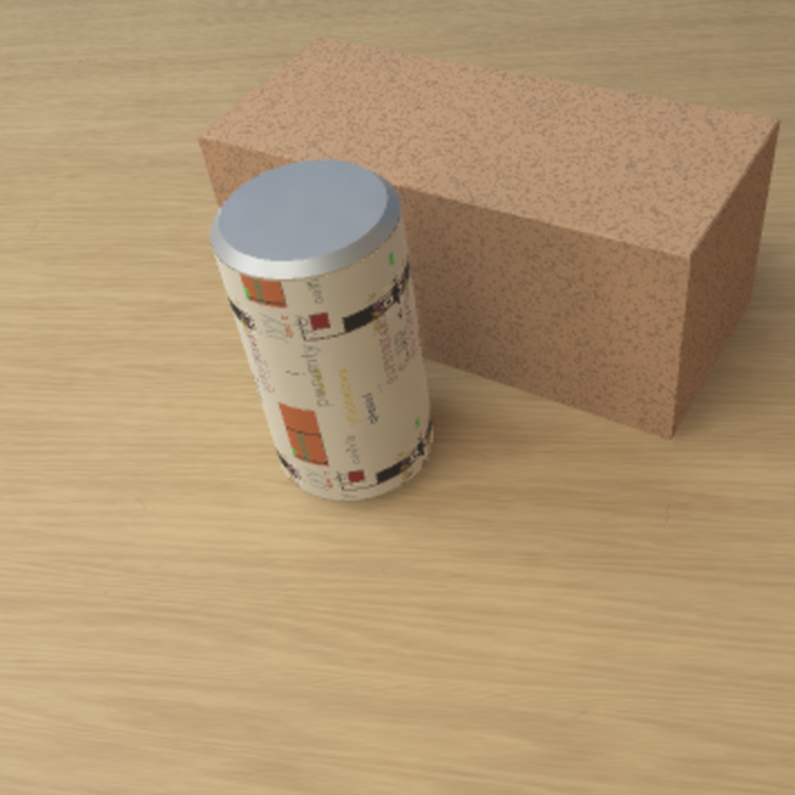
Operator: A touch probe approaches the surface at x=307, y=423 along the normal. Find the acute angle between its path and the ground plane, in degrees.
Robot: 0
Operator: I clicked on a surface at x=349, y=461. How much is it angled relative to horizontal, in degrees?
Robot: 90
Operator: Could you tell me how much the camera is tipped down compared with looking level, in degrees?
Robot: 45
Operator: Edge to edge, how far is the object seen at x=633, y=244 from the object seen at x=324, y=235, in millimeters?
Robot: 26
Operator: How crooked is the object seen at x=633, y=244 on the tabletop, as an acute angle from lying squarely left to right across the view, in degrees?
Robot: 32
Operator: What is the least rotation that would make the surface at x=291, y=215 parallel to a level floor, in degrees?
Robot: 0
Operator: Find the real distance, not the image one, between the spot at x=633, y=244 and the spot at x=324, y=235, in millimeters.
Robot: 108
